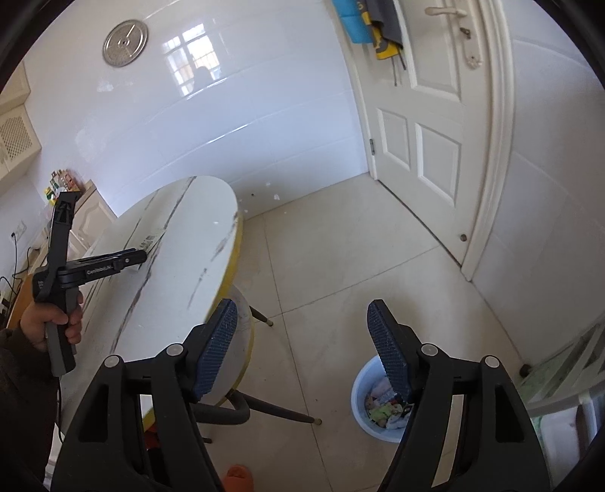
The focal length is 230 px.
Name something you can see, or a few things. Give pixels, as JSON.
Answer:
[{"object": "pale blue bin", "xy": [362, 408]}]

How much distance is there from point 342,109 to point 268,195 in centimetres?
68.2

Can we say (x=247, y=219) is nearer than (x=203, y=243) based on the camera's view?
No

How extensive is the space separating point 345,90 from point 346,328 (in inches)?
47.32

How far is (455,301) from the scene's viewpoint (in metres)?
0.73

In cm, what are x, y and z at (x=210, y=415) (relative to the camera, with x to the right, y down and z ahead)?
(-11.2, 21.3, 21.7)

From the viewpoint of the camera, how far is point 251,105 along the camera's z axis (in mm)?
1041

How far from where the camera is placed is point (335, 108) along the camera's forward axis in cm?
114.7

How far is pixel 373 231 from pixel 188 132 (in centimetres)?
108.7

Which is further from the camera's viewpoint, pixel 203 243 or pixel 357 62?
pixel 357 62

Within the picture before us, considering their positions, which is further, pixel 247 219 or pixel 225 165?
pixel 247 219

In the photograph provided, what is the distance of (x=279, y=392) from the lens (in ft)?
2.29

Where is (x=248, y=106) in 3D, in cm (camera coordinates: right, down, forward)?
(-26.8, -71.4, 104.1)

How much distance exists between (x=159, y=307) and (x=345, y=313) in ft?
2.46

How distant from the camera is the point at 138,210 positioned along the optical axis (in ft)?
1.41

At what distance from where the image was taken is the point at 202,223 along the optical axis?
283mm

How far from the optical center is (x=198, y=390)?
0.06 metres

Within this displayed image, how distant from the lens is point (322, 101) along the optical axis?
1.11 meters
